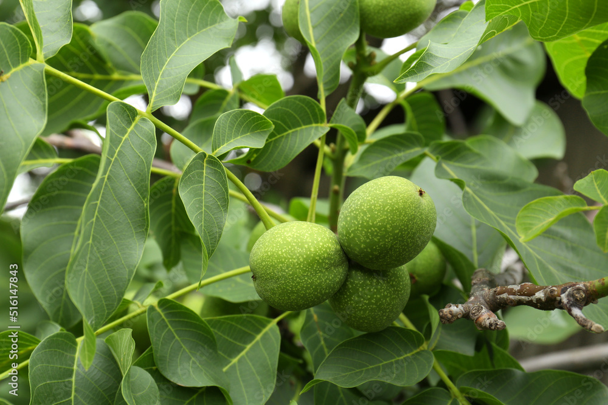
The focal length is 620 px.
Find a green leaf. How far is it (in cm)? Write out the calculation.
Location: (113, 216)
Endpoints: (91, 325), (135, 110)
Size in the image = sqrt((135 - 91)^2 + (325 - 110)^2) = 219 px
Actual size ≈ 10.0 cm
Distance = focal length * actual size / size in the image = 620 * 10.0 / 219 = 28.3 cm
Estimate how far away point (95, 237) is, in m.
0.275
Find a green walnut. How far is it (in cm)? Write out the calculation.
Location: (386, 222)
Endpoints: (343, 248), (429, 197)
Size in the image = sqrt((429 - 343)^2 + (248 - 197)^2) = 100 px
Actual size ≈ 4.9 cm
Distance = focal length * actual size / size in the image = 620 * 4.9 / 100 = 30.4 cm
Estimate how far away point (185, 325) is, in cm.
32.9
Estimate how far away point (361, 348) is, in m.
0.329
